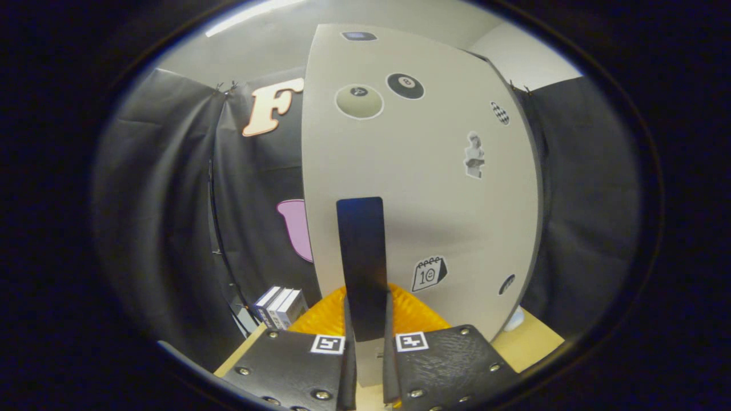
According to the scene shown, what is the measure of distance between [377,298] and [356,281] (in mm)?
25

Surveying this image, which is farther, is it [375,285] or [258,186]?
[258,186]

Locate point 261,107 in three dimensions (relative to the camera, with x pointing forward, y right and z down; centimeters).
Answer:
(59.7, -47.7, -53.4)

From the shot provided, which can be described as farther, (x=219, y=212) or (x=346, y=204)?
(x=219, y=212)

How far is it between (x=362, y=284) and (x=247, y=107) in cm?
94.8

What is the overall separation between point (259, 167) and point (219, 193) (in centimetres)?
24.2

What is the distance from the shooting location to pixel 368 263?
13.0cm

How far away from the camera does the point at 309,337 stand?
6.9cm

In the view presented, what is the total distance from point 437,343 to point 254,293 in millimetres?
919

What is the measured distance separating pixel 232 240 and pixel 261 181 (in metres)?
0.33

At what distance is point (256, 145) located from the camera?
62.4 centimetres

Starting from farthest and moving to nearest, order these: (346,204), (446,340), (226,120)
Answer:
(226,120)
(346,204)
(446,340)

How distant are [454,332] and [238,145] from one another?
2.969 ft

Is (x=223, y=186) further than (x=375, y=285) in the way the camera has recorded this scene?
Yes

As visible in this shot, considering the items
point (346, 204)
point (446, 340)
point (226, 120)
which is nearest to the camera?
point (446, 340)

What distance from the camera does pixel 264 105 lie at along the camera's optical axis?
59.7 cm

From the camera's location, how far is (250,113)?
1.962 ft

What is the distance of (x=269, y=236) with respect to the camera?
0.68 metres

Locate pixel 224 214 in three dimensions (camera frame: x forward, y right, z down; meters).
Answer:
(0.627, -0.617, 0.010)

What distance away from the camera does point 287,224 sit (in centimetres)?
66.3

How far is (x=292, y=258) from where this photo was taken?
27.13 inches

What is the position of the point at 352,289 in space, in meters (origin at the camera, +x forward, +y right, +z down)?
(0.128, -0.012, 0.065)

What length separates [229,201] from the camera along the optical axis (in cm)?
63.3
